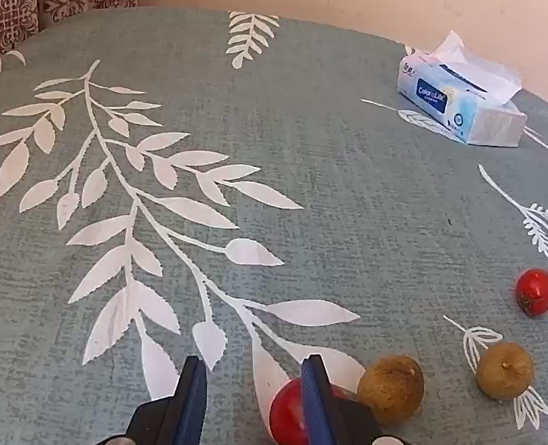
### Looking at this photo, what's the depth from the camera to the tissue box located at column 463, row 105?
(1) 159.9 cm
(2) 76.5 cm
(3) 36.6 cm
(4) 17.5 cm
(3) 36.6 cm

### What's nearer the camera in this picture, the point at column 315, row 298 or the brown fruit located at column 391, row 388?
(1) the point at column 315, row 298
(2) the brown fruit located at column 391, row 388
(2) the brown fruit located at column 391, row 388

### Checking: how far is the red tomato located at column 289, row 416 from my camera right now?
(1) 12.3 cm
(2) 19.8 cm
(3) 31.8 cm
(1) 12.3 cm

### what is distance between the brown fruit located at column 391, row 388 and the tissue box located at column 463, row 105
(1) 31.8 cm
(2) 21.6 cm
(1) 31.8 cm

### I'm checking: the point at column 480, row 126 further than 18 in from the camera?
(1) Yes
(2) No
(2) No

